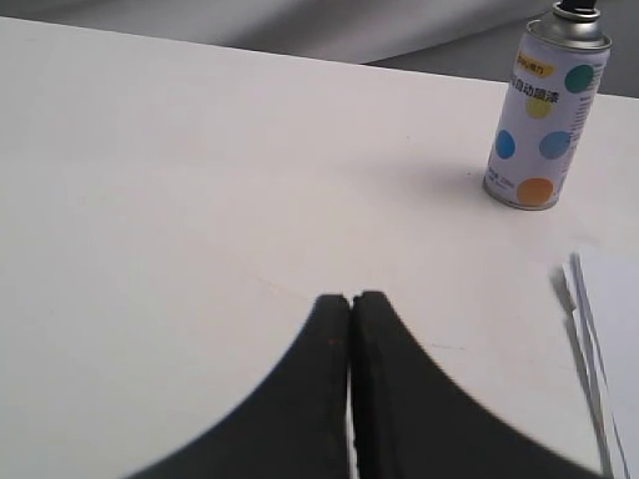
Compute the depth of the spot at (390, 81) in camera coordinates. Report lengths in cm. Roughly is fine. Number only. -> 65
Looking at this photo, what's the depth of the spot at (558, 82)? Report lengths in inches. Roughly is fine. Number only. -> 16
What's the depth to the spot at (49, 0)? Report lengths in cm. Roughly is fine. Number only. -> 91
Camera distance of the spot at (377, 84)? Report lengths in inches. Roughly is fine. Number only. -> 25
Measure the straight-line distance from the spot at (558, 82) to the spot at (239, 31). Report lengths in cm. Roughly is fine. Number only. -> 62
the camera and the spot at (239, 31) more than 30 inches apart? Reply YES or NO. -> YES
